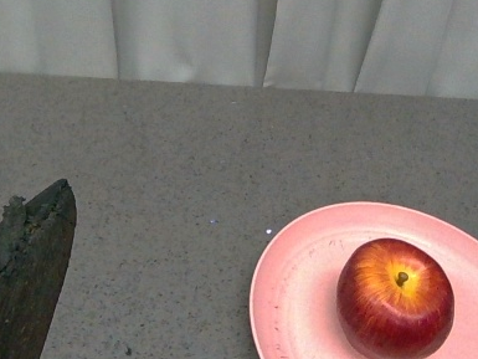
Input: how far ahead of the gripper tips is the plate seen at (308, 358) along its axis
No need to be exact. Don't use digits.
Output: One hundred forty-two millimetres
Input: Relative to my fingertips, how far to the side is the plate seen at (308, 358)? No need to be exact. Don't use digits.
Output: Forty-six millimetres right
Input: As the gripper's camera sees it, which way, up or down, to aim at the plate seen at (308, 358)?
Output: Down
